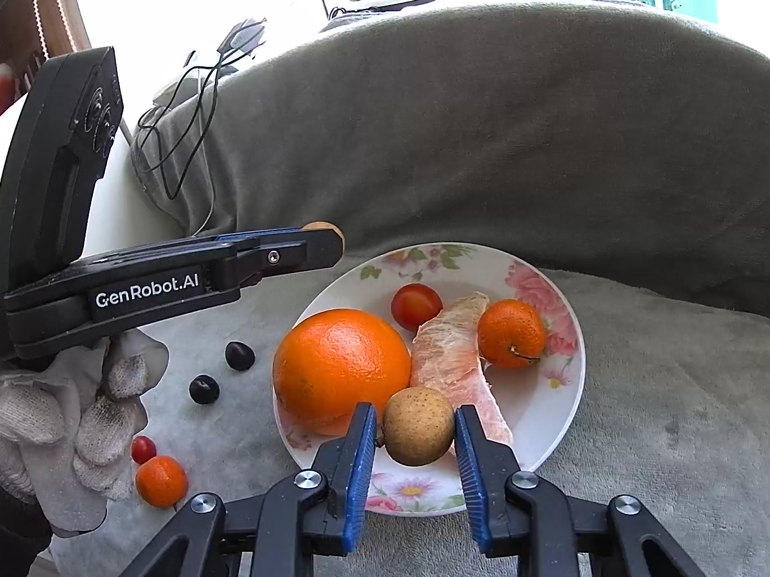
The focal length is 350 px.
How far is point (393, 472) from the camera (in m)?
0.158
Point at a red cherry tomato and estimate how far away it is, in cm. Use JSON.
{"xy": [416, 305], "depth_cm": 21.0}
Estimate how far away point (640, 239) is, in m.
0.196
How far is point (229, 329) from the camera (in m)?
0.278
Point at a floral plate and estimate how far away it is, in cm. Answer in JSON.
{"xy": [538, 401], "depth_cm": 15.7}
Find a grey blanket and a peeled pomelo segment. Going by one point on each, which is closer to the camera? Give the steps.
Grey blanket: at (622, 142), depth ≈ 15.8 cm
Peeled pomelo segment: at (444, 345), depth ≈ 18.1 cm
Compare the depths: 15.8 < 18.1
Answer: grey blanket
